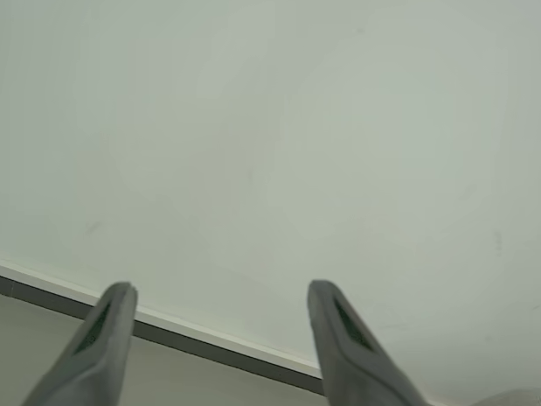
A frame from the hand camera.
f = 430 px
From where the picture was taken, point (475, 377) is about 35.2 inches away.
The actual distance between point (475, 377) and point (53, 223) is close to 34.5 inches.
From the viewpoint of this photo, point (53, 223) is 26.2 inches away.
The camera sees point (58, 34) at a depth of 22.2 inches.
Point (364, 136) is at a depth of 26.2 inches.
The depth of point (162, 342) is 30.5 inches.
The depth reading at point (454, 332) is 32.9 inches.
